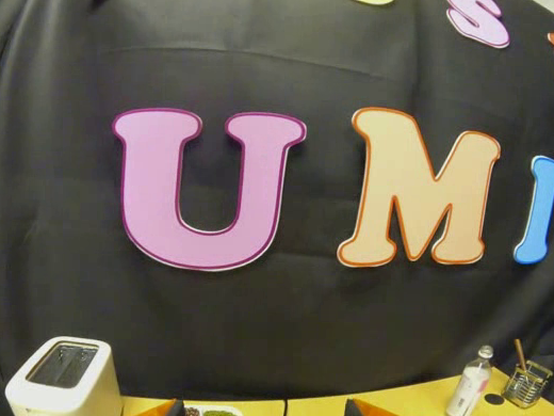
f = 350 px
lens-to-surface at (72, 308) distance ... 0.52 m
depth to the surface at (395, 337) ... 0.61 m
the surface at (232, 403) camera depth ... 0.54 m
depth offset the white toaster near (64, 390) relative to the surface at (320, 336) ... -0.27 m
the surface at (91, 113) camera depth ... 0.49 m
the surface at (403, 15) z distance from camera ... 0.55 m
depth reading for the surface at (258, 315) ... 0.56 m
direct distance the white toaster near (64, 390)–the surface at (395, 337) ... 0.60 m
